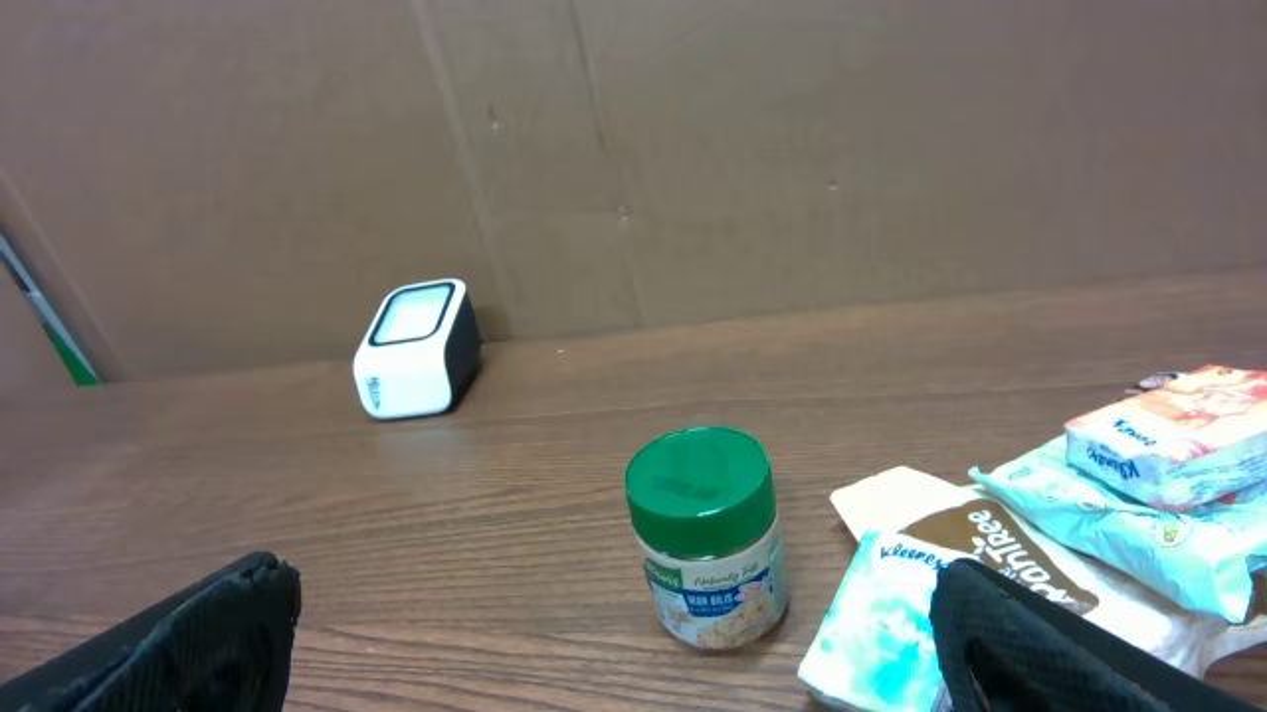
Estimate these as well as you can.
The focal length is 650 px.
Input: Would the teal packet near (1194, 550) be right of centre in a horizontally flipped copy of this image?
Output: no
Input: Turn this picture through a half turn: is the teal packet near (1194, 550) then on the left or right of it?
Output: left
